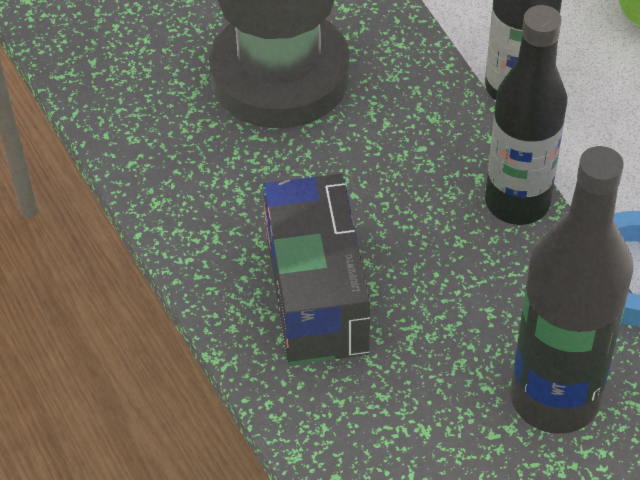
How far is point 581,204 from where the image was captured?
1119mm

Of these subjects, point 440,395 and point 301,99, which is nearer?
point 440,395

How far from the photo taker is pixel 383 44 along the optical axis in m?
1.585

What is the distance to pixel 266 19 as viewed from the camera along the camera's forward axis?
1416mm

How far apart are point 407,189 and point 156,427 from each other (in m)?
1.014

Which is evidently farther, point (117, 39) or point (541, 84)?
point (117, 39)

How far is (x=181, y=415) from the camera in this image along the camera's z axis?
238.9cm

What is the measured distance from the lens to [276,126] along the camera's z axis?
151.3 centimetres

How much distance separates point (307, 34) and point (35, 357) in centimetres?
113.3

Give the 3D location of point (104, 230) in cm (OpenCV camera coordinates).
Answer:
(-35.0, -1.5, 260.2)

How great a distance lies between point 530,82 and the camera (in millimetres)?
1316

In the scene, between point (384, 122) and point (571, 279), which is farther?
point (384, 122)

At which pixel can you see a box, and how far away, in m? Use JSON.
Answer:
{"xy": [317, 269], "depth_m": 1.321}

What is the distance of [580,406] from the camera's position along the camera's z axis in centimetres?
128.5

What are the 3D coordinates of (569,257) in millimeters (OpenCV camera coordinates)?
(179, 13, 1153)

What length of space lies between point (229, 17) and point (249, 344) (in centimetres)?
28.9

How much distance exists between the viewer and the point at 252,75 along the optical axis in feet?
4.956

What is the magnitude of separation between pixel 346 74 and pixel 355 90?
2.9 cm
